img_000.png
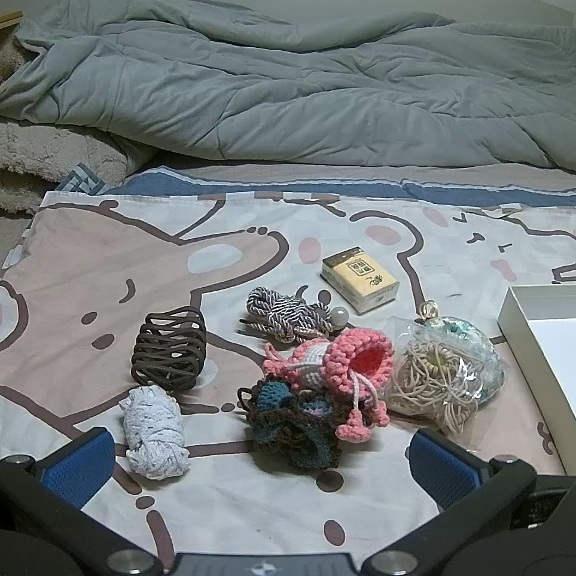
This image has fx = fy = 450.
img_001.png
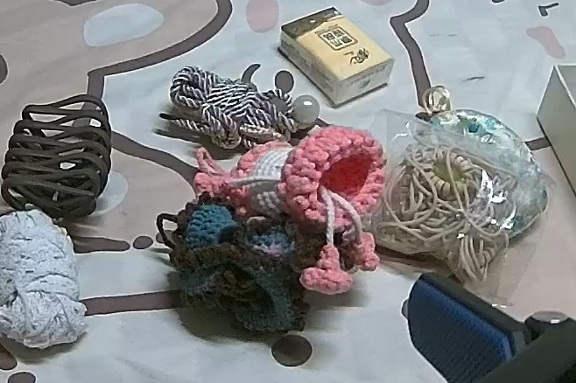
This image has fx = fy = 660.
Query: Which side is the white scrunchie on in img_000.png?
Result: Left
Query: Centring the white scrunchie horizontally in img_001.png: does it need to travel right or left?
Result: Right
